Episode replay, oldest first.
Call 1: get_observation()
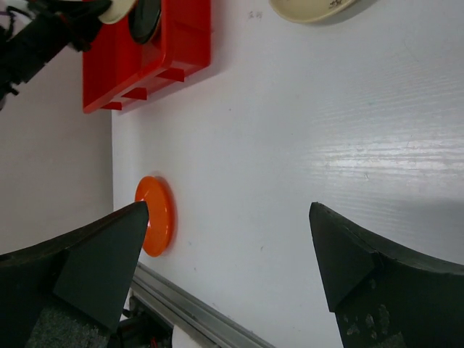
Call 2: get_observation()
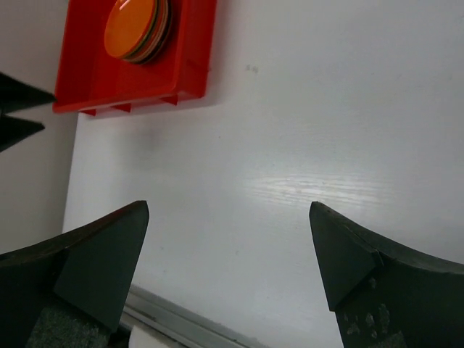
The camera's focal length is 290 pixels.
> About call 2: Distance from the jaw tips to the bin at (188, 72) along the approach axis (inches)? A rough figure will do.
13
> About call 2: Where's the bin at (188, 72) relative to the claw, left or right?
left
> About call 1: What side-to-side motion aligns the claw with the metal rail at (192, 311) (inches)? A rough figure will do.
left: 3
